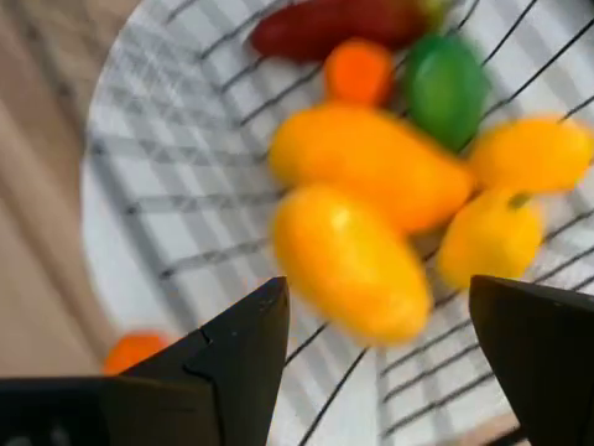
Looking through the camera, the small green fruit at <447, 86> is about 20 centimeters away.
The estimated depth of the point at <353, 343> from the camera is 26 centimeters.
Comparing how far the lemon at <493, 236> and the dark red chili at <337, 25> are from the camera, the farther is the dark red chili.
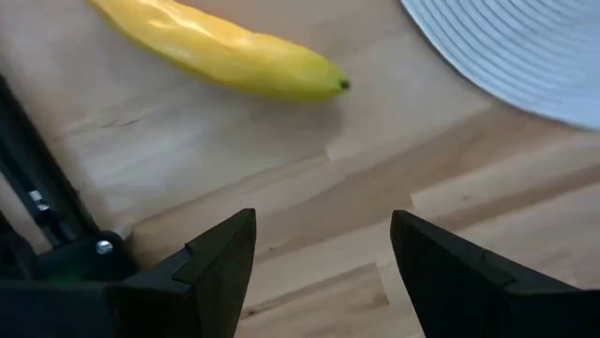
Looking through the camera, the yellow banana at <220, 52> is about 16 centimeters away.
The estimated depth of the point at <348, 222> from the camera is 23 centimeters.
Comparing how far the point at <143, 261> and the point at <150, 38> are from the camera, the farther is the point at <143, 261>.
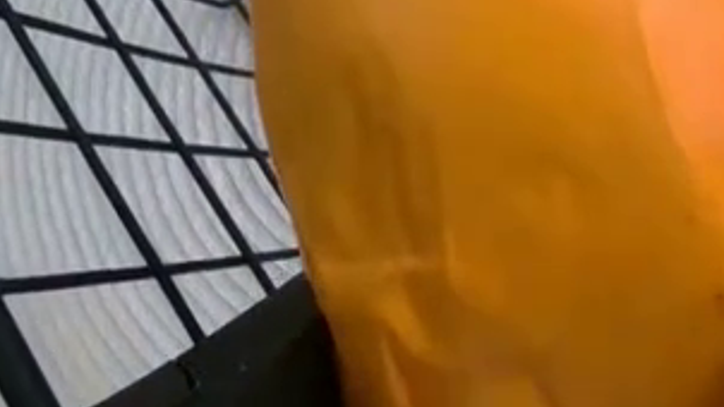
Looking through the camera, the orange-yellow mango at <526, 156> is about 7 centimeters away.
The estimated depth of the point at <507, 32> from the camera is 7 centimeters.
